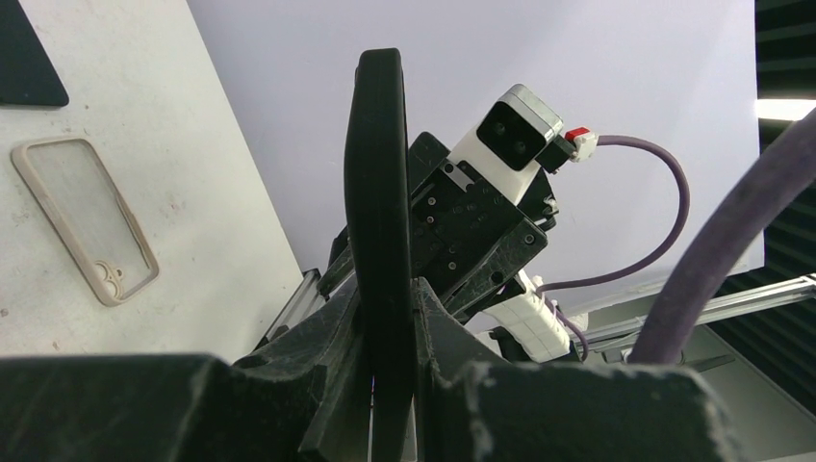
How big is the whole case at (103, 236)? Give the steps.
True span ≈ 15.2 cm
Opposite edges: (43, 140), (138, 290)
Span in the image = √((138 − 43)² + (290 − 140)²) = 178 px
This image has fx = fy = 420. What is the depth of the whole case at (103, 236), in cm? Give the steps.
Distance = focal length × true span / span in the image = 420 × 15.2 / 178 = 35.9 cm
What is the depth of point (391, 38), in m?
0.71
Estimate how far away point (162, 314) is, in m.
0.43
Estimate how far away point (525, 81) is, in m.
0.74
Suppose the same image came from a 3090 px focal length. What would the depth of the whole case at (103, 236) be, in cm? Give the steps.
Distance = focal length × true span / span in the image = 3090 × 15.2 / 178 = 263.9 cm
